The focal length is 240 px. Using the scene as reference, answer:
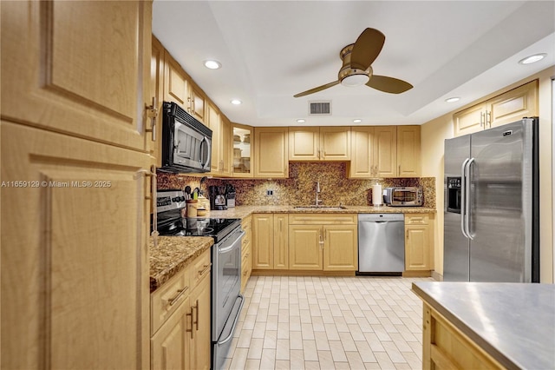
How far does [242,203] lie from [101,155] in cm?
351

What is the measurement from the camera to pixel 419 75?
2.67 m

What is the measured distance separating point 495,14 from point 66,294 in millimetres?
2760

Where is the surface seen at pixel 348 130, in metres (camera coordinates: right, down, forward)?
(1.10, -0.84, 3.73)

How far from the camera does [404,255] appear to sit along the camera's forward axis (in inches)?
131

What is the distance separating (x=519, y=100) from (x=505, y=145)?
420 millimetres

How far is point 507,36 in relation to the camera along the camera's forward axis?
177 centimetres

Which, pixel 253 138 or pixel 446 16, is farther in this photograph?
pixel 253 138

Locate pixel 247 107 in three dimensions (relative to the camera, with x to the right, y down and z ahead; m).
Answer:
(-0.37, -0.95, 2.94)

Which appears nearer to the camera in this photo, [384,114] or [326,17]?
[326,17]

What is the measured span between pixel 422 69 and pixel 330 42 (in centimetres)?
120

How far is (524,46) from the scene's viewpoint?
1639 mm

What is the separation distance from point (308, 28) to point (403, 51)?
3.21 ft

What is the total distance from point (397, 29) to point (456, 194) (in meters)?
1.91

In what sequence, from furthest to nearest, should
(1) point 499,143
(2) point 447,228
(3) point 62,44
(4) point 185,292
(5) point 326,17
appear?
(2) point 447,228 > (1) point 499,143 > (5) point 326,17 > (4) point 185,292 > (3) point 62,44

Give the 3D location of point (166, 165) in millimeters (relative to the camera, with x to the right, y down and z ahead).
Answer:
(-739, -129, 1593)

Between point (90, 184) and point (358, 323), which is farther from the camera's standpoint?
point (358, 323)

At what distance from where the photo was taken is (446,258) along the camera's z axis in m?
2.82

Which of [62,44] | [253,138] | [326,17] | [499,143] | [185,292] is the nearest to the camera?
[62,44]

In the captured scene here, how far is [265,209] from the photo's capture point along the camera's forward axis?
3496 mm

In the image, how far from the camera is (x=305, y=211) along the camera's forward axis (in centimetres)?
336

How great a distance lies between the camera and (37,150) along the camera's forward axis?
1.34 feet

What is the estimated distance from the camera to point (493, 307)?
0.70 m
